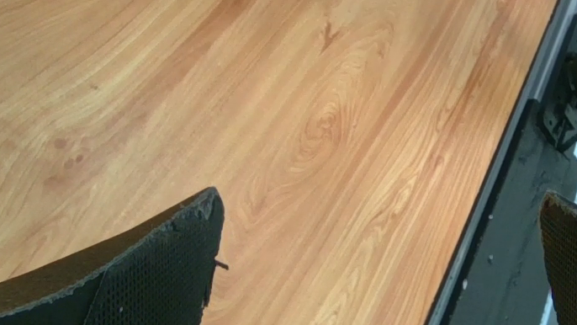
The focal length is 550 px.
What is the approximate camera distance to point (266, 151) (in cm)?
35.9

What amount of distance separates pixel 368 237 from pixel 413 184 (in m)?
0.064

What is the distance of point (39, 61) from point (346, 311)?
9.47 inches

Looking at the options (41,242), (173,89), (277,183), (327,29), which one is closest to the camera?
(41,242)

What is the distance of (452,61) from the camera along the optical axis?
18.98 inches

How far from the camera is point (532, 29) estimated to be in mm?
573

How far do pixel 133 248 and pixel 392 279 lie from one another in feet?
1.082

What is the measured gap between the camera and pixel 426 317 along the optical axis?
16.79 inches

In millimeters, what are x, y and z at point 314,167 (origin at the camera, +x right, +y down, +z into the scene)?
(19, 3, 380)

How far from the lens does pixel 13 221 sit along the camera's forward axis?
0.911 feet

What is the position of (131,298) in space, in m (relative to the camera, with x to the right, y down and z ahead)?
(-0.027, 0.024, 0.102)

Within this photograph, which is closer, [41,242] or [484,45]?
[41,242]

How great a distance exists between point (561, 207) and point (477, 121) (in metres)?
0.390

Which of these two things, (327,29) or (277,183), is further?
(327,29)

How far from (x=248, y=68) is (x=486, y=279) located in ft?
0.932

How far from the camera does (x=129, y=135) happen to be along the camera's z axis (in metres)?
0.311

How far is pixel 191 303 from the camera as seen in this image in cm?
13.1

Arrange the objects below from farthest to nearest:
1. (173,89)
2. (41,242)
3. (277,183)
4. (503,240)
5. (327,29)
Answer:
(503,240) > (327,29) > (277,183) > (173,89) > (41,242)

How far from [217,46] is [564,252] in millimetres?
269

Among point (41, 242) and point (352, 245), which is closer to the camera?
point (41, 242)

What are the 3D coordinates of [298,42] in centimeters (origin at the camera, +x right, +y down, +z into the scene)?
(0.8, -8.4, 38.3)

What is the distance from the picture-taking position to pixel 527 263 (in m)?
0.507

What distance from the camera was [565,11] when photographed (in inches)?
24.37
